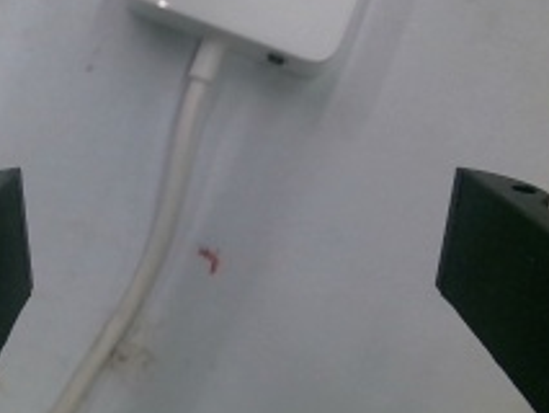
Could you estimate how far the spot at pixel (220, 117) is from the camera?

around 228 millimeters

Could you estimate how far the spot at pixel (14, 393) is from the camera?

around 228 millimeters

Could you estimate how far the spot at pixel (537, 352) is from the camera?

around 91 millimeters

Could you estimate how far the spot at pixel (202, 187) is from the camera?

around 229 millimeters

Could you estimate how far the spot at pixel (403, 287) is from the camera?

around 236 millimeters

